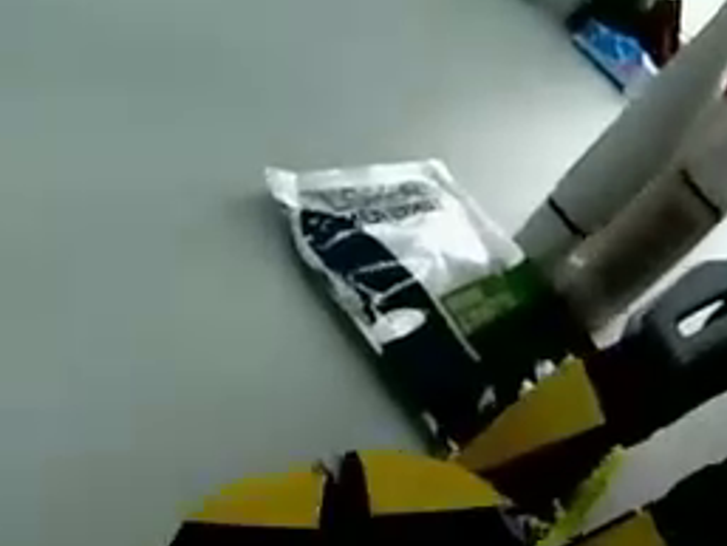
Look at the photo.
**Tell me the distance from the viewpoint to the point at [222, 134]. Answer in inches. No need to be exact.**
About 8 in.

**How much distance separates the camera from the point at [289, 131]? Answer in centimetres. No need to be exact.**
About 24 cm.

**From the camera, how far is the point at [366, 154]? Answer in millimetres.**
About 261 mm.

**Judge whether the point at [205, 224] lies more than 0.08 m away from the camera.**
Yes.

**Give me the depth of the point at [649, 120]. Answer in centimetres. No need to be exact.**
About 22 cm.

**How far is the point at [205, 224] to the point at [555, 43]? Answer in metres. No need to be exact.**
About 0.73 m.

